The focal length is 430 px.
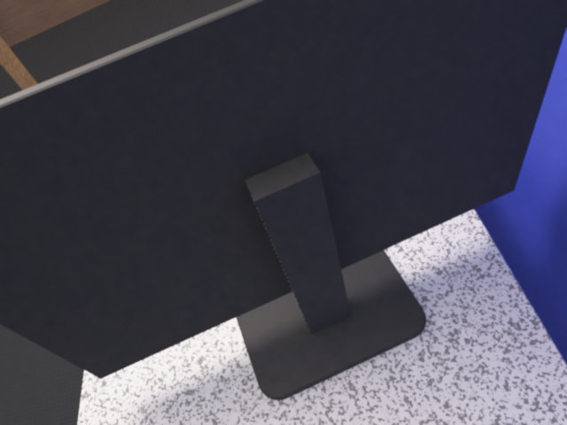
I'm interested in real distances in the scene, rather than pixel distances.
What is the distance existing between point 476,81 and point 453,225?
0.921ft

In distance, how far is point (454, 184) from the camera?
45.9 centimetres

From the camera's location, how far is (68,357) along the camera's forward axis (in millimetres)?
430

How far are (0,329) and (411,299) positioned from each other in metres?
1.689

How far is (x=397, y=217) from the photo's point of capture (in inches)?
18.27

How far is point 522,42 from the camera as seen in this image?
13.60 inches

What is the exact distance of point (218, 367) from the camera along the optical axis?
546 mm

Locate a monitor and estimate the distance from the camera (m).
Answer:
(253, 110), 0.300 m

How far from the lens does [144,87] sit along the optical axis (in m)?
0.260

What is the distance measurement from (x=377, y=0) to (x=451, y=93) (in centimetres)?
12.1

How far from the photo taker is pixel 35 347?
5.101 ft

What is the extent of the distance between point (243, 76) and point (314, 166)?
9.1 cm

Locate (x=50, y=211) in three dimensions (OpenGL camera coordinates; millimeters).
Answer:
(-162, 1, -299)

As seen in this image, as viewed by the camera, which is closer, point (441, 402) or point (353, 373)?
point (441, 402)

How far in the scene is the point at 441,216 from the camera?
1.629 ft

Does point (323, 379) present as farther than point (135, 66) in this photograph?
Yes

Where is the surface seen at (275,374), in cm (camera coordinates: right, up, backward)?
(-0.9, -19.4, -51.6)

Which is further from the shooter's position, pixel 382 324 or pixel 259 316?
pixel 259 316
